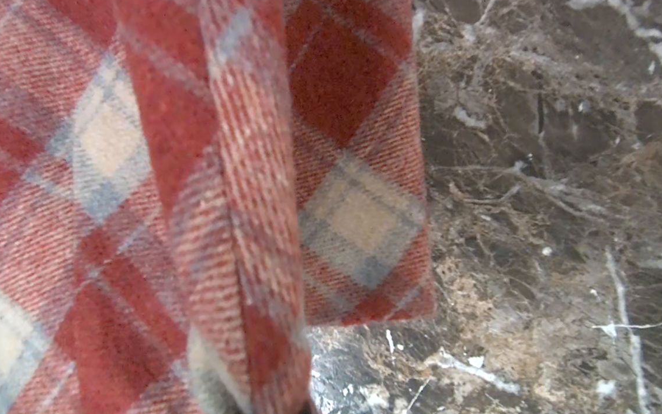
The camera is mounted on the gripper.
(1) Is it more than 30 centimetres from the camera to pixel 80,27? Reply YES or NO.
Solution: NO
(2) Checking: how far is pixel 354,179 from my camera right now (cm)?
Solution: About 15.6 centimetres.
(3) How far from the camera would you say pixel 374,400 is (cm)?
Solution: 19.9 centimetres or so.
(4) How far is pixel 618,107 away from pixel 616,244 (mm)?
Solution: Roughly 59 millimetres.
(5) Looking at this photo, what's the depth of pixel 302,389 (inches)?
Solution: The camera is 3.2 inches from pixel 302,389.
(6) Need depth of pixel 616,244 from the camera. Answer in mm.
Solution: 204 millimetres or so.
